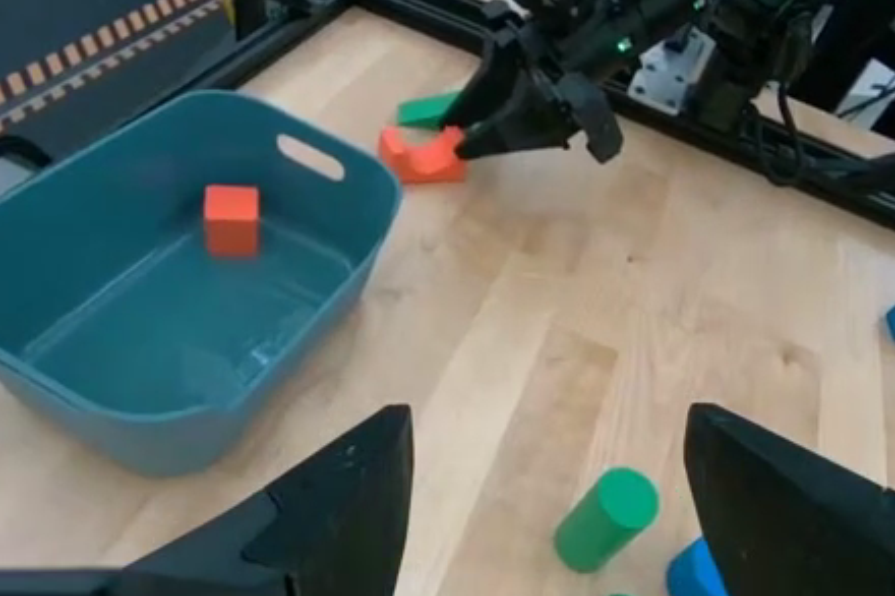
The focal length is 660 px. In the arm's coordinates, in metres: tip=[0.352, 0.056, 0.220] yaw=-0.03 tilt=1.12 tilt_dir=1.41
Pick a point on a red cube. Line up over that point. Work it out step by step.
Red cube: at (232, 218)
Where the gripper would land: below the image
Error right in the image ≈ -0.119 m
Error up in the image ≈ 0.251 m
Image right, in the arm's axes = (cos(yaw), sin(yaw)) = (cos(-0.03), sin(-0.03)) = (1.000, -0.030)
Image up, in the arm's axes = (-sin(yaw), cos(yaw)) = (0.030, 1.000)
Move = error right × image right + error up × image up = -0.119 × (1.000, -0.030) + 0.251 × (0.030, 1.000) = (-0.111, 0.255) m
Goal = tip + move = (0.352, 0.056) + (-0.111, 0.255) = (0.241, 0.311) m
Distance to move = √((-0.111)² + 0.255²) = 0.278 m
Already lined up (within 0.02 m)? 0.278 ≥ 0.02, so no
